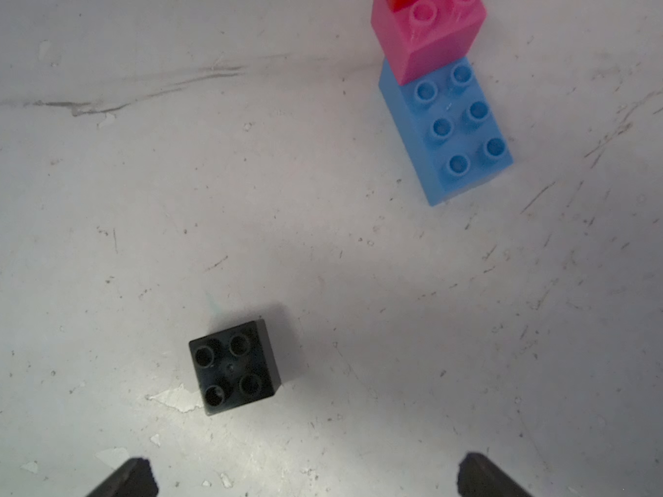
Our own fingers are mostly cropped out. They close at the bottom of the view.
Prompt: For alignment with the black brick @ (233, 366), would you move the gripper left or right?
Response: left

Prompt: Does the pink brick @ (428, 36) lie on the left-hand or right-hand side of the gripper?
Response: right

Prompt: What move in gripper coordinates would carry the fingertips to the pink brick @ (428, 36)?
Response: 4.7 cm to the right, then 11.2 cm up, then 9.0 cm forward

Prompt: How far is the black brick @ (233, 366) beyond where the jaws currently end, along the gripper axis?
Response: 5.3 cm

